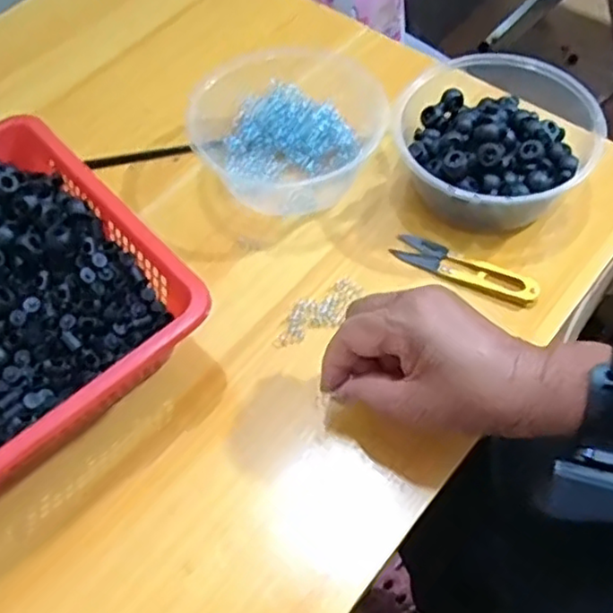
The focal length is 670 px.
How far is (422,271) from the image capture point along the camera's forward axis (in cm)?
46.8

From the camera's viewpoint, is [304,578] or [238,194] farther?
[238,194]

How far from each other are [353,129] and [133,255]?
0.687 ft

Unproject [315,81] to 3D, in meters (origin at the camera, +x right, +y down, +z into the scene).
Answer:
(0.008, -0.173, 0.524)

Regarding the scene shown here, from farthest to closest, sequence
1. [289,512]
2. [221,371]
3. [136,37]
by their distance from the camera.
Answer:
[136,37] > [221,371] > [289,512]

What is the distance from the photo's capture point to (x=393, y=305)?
1.165 feet

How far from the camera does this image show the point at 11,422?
15.00 inches

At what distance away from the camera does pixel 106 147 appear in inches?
24.52

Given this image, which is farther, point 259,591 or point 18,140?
point 18,140

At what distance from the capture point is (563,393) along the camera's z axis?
12.82 inches

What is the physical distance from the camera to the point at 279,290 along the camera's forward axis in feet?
1.534

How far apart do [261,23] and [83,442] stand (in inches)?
16.53

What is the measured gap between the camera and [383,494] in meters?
0.392

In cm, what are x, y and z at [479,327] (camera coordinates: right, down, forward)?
(9.2, 1.1, 35.0)

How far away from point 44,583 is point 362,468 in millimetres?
191

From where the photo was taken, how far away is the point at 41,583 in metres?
0.371

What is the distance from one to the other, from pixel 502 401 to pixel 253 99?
1.068 ft

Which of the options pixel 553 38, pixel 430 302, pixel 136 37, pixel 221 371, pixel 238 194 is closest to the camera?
pixel 430 302

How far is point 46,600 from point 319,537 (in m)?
0.154

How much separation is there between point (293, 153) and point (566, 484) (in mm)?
323

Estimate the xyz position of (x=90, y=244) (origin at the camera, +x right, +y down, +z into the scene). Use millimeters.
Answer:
(-134, -38, 421)

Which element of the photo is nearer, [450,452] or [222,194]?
[450,452]

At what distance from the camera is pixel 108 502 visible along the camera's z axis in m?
0.396
